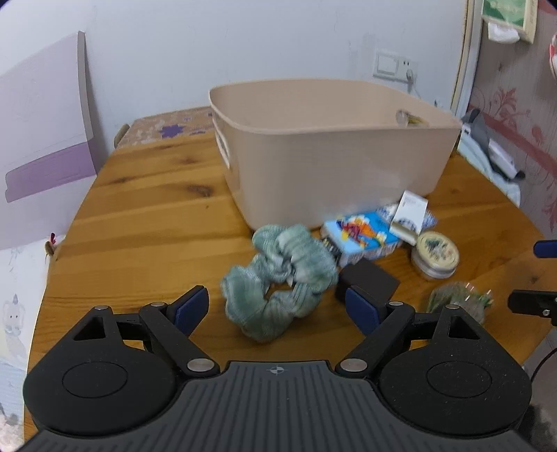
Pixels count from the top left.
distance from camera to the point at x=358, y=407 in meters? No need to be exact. 0.04 m.
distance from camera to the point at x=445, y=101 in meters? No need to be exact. 0.74 m.
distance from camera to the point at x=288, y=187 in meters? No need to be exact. 0.21 m.
